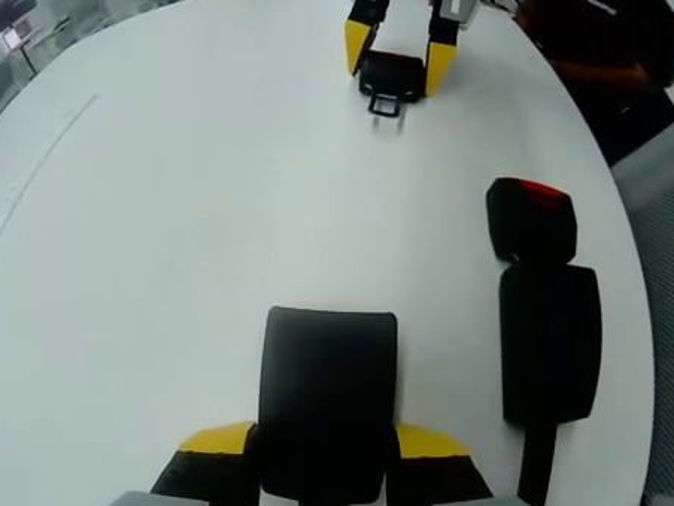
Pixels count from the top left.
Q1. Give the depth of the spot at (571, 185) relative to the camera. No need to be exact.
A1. about 19 centimeters

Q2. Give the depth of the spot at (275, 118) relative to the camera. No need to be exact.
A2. about 21 centimeters

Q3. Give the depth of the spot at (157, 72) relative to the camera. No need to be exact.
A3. about 26 centimeters

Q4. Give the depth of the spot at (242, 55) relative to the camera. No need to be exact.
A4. about 26 centimeters

